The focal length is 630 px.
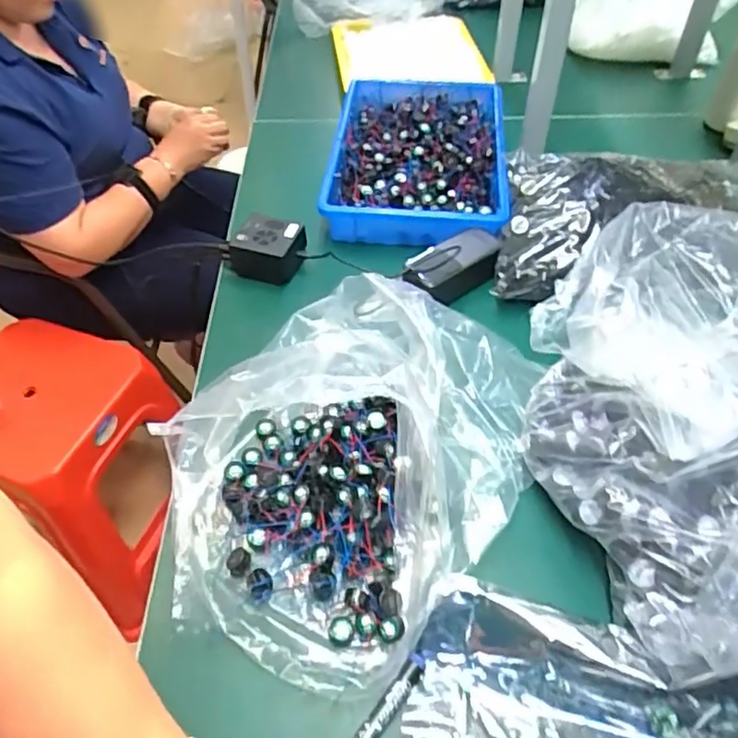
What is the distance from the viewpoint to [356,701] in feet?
1.585

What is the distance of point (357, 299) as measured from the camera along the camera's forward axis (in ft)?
2.546

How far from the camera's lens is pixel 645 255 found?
57.5 centimetres

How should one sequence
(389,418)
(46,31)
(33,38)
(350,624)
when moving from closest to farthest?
1. (350,624)
2. (389,418)
3. (33,38)
4. (46,31)

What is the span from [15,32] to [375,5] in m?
0.670

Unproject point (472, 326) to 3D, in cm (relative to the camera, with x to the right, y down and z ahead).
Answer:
(11.5, -4.7, 70.1)

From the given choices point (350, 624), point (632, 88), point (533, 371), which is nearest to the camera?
point (350, 624)

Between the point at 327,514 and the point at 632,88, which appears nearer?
the point at 327,514

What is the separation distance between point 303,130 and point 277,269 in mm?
451

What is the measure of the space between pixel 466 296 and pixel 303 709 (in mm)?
511

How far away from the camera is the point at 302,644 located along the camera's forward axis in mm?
508

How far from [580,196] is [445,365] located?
0.280 metres

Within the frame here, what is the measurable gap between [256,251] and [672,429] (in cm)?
54.1

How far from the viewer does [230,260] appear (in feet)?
2.699

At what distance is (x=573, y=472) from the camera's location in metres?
0.550

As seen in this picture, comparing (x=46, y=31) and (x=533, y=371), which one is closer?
(x=533, y=371)

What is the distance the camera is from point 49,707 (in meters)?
0.277

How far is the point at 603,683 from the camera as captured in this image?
46.6cm

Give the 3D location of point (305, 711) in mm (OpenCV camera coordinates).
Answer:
(-48, 263, 486)

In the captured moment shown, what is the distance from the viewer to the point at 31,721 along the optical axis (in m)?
0.276

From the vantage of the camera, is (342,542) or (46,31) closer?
(342,542)

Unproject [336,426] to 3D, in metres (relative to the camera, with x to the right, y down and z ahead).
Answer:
(-0.031, 0.054, 0.593)

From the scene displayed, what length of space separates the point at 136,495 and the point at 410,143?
3.839ft
